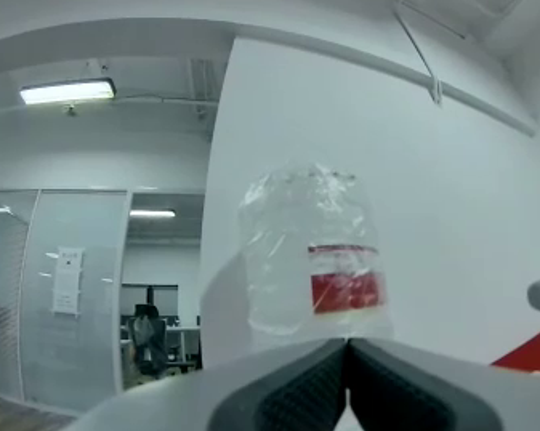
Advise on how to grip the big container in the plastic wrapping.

Grip it firmly around its body without relying on the loose plastic wrap, which could slip or tear.

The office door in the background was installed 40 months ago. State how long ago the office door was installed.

40 months ago

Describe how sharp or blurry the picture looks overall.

Somewhat soft and low-resolution

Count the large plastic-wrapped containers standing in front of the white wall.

One

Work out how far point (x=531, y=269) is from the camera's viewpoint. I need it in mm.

That's 690 millimeters.

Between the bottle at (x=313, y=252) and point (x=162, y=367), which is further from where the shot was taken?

It would be point (x=162, y=367).

